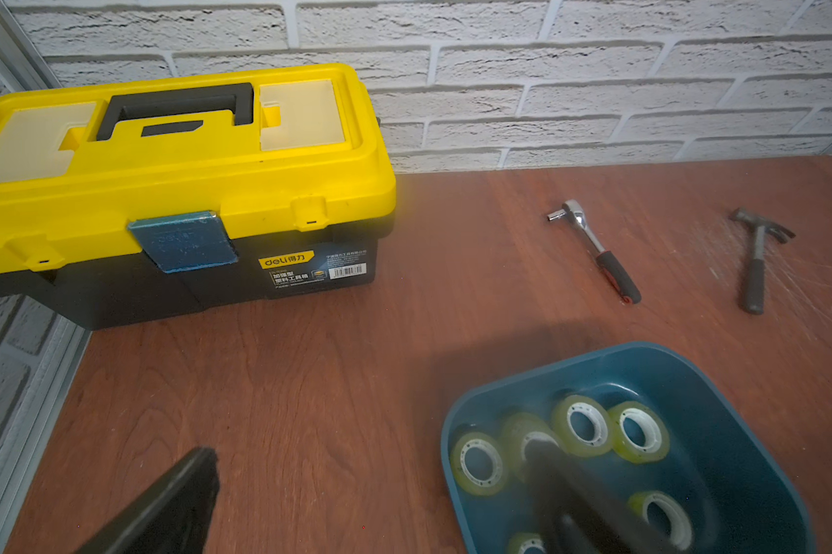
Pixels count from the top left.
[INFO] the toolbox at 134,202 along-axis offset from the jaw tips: 18.1 centimeters.
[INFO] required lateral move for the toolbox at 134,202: Left.
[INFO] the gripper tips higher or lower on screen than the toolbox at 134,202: Lower.
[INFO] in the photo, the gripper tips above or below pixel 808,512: Above.
